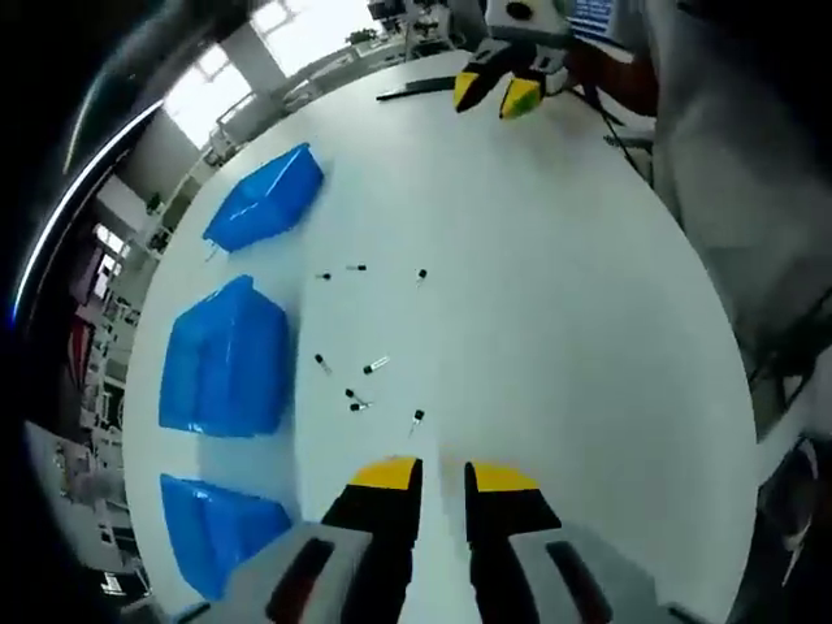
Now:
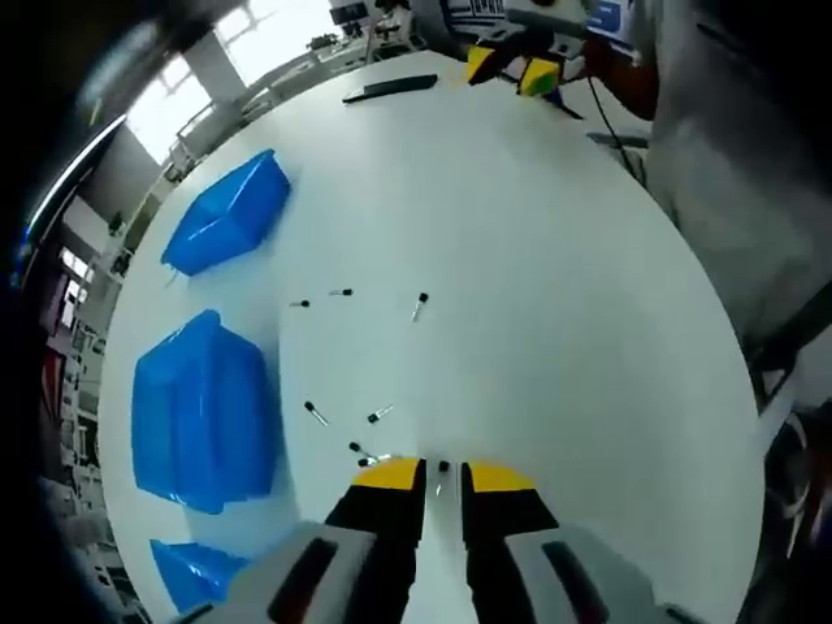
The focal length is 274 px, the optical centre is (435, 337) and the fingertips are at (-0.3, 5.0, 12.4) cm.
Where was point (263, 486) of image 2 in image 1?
[272, 424]
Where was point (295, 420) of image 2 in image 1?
[307, 370]
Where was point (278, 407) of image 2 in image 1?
[294, 359]
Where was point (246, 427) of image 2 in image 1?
[264, 372]
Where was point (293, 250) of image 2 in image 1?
[322, 231]
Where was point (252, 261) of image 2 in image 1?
[287, 240]
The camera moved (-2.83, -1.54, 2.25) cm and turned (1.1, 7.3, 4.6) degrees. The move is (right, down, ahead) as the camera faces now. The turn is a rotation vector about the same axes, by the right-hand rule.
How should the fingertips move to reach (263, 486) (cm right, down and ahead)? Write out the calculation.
Match in image 1: (272, 424)
Lens distortion: too large to triangulate
Depth by eye: about 13.0 cm
Right of the camera: about -11.0 cm
Down from the camera: about 9.5 cm
From the fingertips = (right, down, depth) - fingertips = (-11.0, 9.5, 13.0) - (-0.3, 5.0, 12.4) = (-10.7, 4.5, 0.6) cm
Would the fingertips close on that exact spot? no
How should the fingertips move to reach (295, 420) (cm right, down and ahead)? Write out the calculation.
Match in image 1: (307, 370)
Lens distortion: too large to triangulate
Depth by eye: about 15.2 cm
Right of the camera: about -8.9 cm
Down from the camera: about 5.3 cm
From the fingertips = (right, down, depth) - fingertips = (-8.9, 5.3, 15.2) - (-0.3, 5.0, 12.4) = (-8.6, 0.3, 2.8) cm
Would the fingertips close on that exact spot? no
